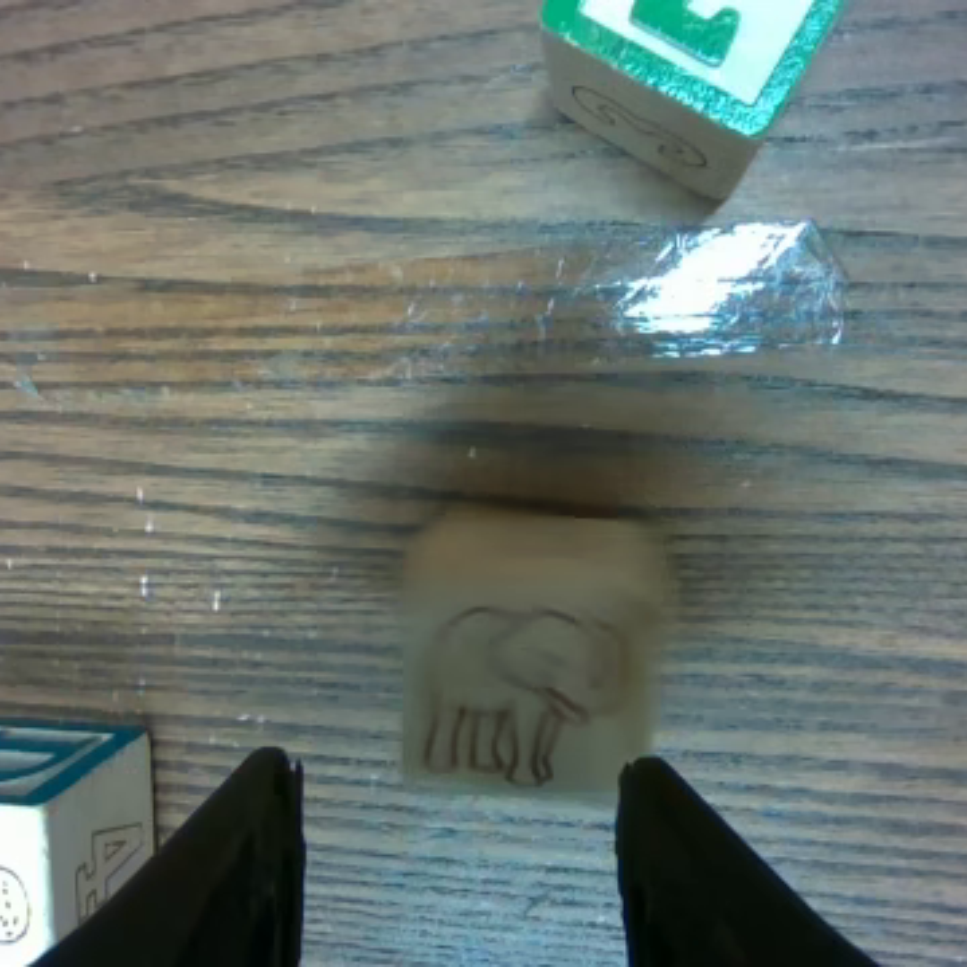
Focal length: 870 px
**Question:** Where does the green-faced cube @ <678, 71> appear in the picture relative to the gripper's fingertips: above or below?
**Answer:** Above.

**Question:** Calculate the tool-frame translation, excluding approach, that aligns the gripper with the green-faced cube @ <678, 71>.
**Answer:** Right: 0.9 in, up: 2.8 in.

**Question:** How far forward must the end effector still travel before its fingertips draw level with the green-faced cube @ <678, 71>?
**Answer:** Approx. 1.4 in.

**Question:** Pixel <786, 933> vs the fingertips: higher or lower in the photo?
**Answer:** Lower.

